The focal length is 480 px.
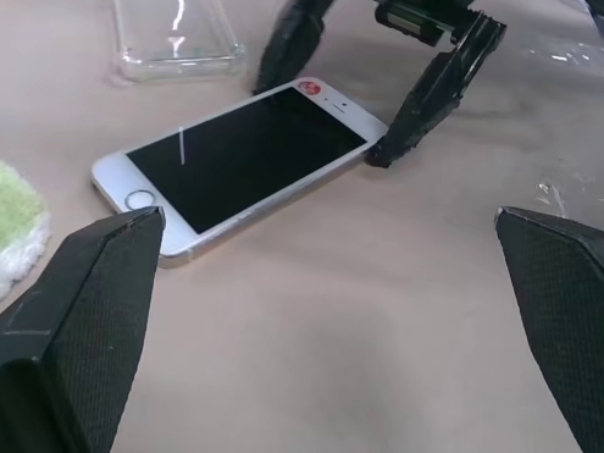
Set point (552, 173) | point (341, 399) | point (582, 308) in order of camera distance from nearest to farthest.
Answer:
point (582, 308) < point (341, 399) < point (552, 173)

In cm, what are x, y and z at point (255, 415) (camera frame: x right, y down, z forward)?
(-1.2, 4.9, 12.7)

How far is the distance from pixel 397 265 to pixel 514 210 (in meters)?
0.07

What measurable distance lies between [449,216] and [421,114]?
0.04 meters

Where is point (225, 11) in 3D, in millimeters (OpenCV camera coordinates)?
(-44, -124, 268)

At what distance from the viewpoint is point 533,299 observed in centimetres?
8.9

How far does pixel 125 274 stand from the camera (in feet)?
0.26

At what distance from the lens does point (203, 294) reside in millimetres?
150

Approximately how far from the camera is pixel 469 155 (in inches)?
8.27

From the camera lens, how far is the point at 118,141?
0.19 meters

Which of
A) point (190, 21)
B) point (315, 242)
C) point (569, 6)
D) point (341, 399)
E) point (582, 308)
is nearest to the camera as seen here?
point (582, 308)

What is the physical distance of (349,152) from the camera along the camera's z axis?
200 mm

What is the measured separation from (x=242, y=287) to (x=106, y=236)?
0.08 meters

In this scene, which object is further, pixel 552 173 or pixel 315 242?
pixel 552 173

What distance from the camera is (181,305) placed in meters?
0.15

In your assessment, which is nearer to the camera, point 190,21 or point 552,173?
point 552,173

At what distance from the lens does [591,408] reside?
73 millimetres

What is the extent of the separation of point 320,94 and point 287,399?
0.472 feet

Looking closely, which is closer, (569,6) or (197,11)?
(197,11)

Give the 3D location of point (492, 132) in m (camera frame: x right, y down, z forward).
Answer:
(0.088, -0.044, 0.223)

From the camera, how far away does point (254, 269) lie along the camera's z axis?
0.16m

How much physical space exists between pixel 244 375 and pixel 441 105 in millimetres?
130

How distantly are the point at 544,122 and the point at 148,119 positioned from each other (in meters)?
0.19
